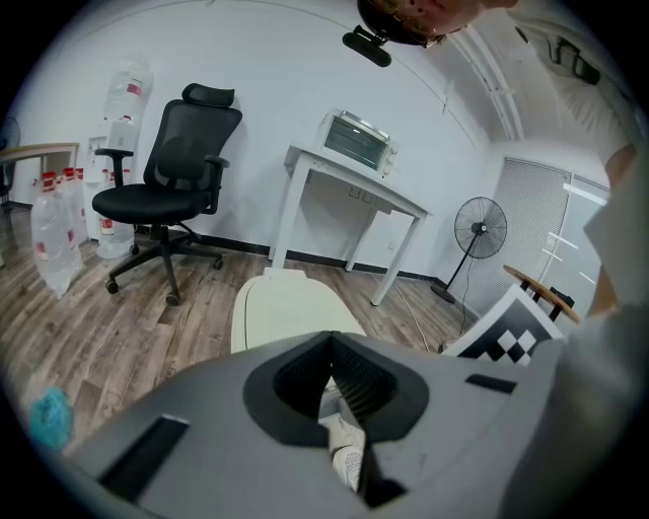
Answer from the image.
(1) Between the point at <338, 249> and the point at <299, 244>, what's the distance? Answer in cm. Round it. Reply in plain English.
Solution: Going straight from the point at <338, 249> to the point at <299, 244> covers 37 centimetres.
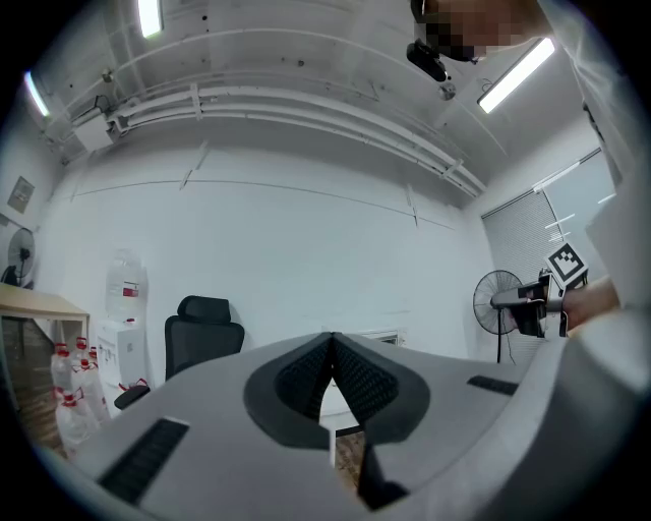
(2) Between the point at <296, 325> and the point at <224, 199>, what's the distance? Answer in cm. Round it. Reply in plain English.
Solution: Going straight from the point at <296, 325> to the point at <224, 199> covers 117 centimetres.
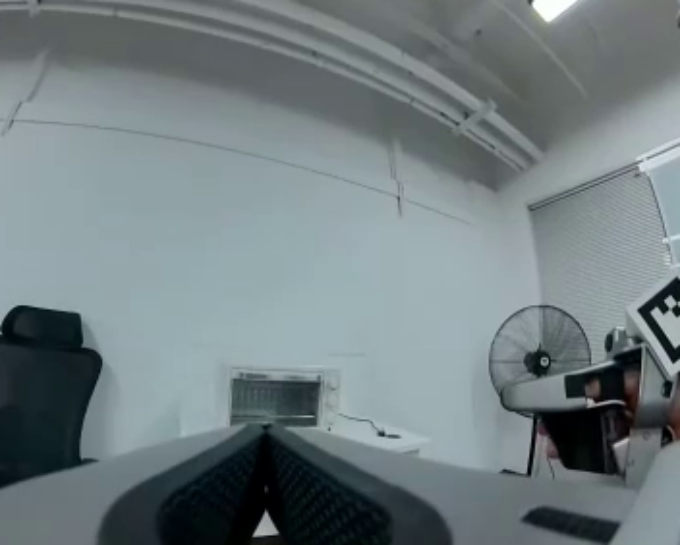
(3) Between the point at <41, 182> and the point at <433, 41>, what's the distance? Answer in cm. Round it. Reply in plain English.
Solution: Going straight from the point at <41, 182> to the point at <433, 41> covers 286 centimetres.
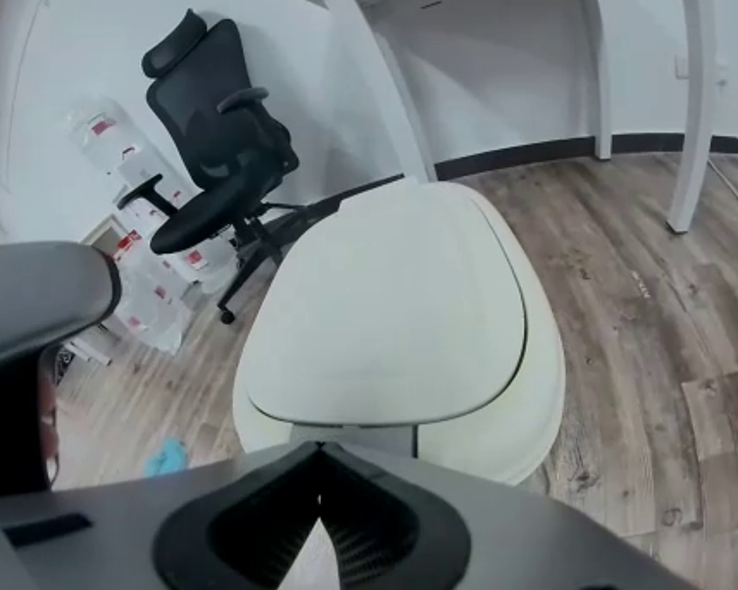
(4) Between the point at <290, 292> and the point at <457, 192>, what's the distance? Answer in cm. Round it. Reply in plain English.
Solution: Going straight from the point at <290, 292> to the point at <457, 192> covers 18 centimetres.
